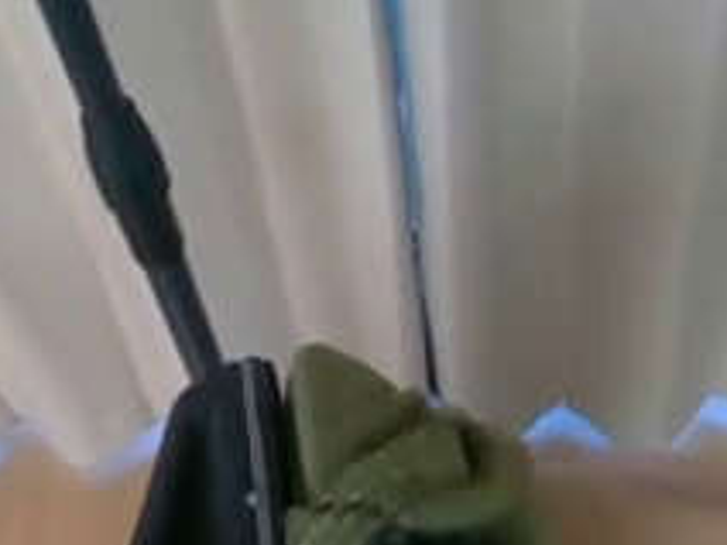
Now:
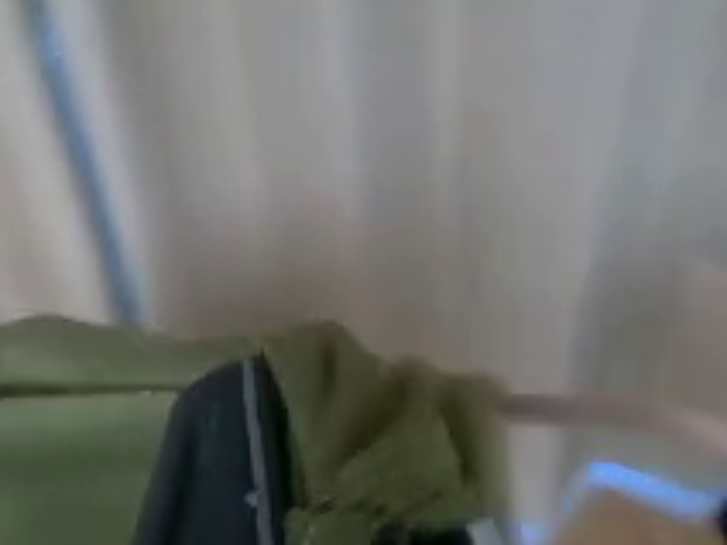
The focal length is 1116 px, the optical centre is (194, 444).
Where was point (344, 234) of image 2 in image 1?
[679, 117]
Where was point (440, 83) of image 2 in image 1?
out of view
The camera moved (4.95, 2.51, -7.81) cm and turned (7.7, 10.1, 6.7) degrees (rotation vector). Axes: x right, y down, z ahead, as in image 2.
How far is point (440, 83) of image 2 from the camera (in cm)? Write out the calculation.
In image 1: out of view, so can't triangulate
Depth by eye ≈ 84.4 cm
